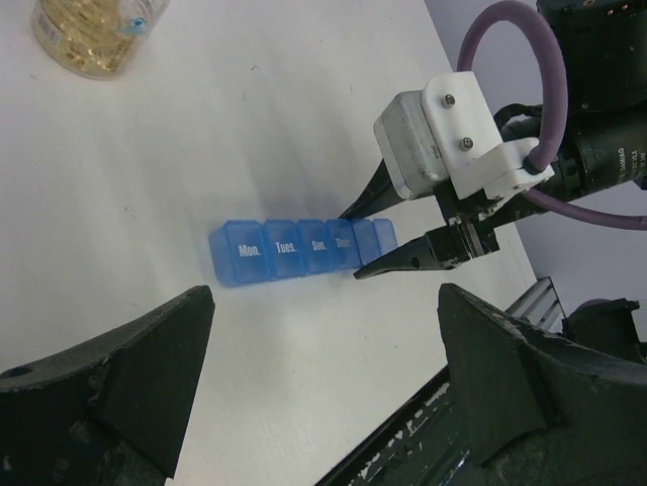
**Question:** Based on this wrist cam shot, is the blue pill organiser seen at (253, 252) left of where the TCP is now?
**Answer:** yes

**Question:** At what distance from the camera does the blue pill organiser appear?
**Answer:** ~239 millimeters

